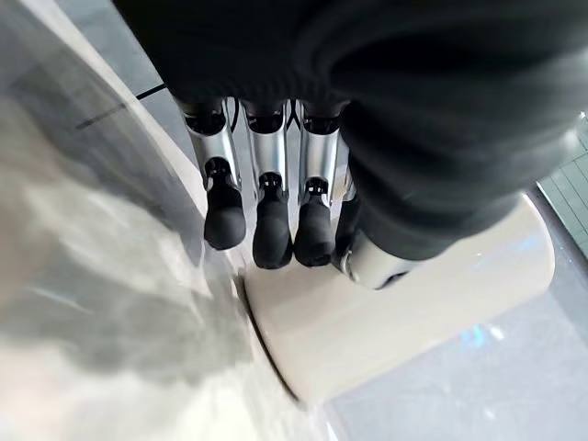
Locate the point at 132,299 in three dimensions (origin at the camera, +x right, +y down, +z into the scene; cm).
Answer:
(-3.8, 1.4, 6.5)

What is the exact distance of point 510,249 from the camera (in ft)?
0.476

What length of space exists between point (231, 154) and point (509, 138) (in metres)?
0.114

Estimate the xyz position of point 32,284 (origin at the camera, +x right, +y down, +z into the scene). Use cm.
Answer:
(-4.0, 0.7, 4.3)

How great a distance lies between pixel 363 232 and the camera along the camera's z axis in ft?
0.305

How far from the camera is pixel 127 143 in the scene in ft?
0.343

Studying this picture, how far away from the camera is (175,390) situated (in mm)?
65

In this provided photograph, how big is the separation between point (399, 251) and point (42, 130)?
0.296 feet

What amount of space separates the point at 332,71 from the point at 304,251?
0.274 feet

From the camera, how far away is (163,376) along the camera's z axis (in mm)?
63

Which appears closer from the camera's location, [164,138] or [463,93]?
[463,93]

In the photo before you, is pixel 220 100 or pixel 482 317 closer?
pixel 220 100

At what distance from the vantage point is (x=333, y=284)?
0.145 meters

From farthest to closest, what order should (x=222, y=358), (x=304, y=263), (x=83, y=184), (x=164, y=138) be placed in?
(x=164, y=138)
(x=304, y=263)
(x=222, y=358)
(x=83, y=184)

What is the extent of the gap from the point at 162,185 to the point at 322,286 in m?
0.087

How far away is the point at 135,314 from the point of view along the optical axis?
63 mm

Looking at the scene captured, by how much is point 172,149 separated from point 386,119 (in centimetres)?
14.9

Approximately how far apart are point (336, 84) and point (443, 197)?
0.033 m

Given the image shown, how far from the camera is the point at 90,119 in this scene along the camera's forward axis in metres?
0.083

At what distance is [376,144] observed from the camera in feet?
0.201

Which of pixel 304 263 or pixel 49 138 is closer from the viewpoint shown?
pixel 49 138

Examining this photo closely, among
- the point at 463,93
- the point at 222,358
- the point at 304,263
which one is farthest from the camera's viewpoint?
the point at 304,263

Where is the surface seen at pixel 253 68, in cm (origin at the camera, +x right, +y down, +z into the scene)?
(-1.1, -4.0, 6.8)
